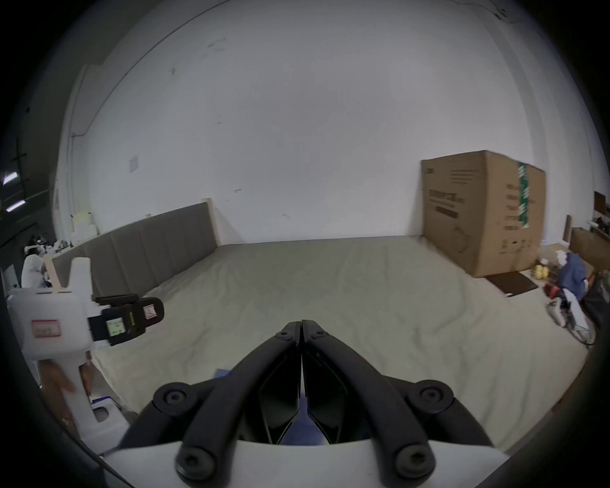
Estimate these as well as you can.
Less than 79 centimetres between the lens and point (368, 308)? (yes/no) Answer: Yes.
Of point (360, 267) and point (290, 214), which sits deeper in the scene? Answer: Point (290, 214), I'd say.
How far is point (360, 267) from point (173, 118)? No need to be exact. Answer: Approximately 186 centimetres.
